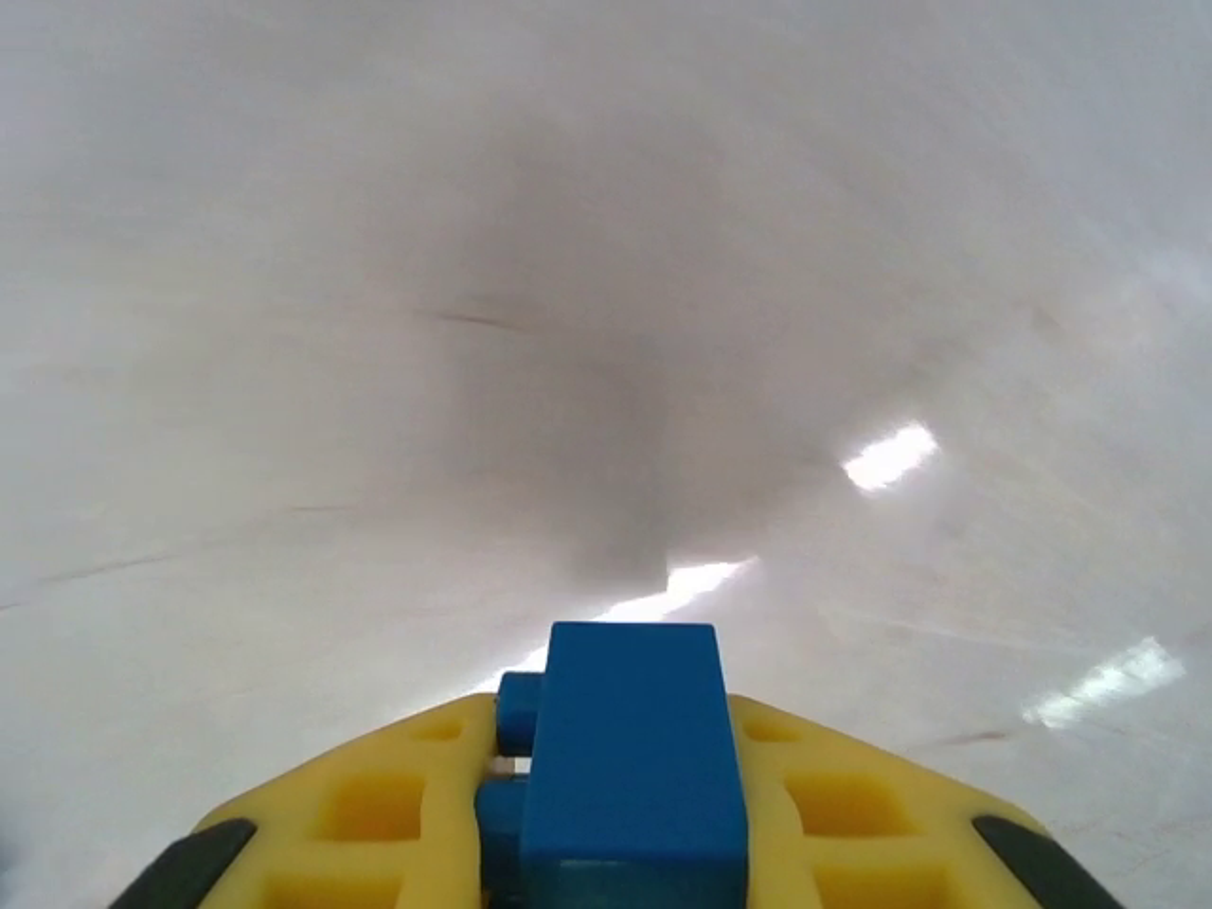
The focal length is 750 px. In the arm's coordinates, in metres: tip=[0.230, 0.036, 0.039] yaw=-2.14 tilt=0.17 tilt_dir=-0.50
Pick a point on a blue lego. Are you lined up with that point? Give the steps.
Blue lego: pixel (629, 803)
Spot straight below the gripper: (609, 610)
Error right in the picture ≈ 0.002 m
Error up in the picture ≈ 0.015 m (measured parallel to the ground, though from here the point appears below the landing spot)
Picture right, in the arm's axes = (cos(yaw), sin(yaw)) = (cos(-2.14), sin(-2.14)) = (-0.539, -0.842)
Picture up, in the arm's axes = (-sin(yaw), cos(yaw)) = (0.842, -0.539)
Move = error right × picture right + error up × picture up = 0.002 × (-0.539, -0.842) + 0.015 × (0.842, -0.539) = (0.012, -0.010) m
New position = tip + move = (0.230, 0.036) + (0.012, -0.010) = (0.242, 0.026) m
Distance to move = √(0.012² + (-0.010)²) = 0.016 m
Lined up (within 0.02 m)? 0.016 < 0.02, so yes
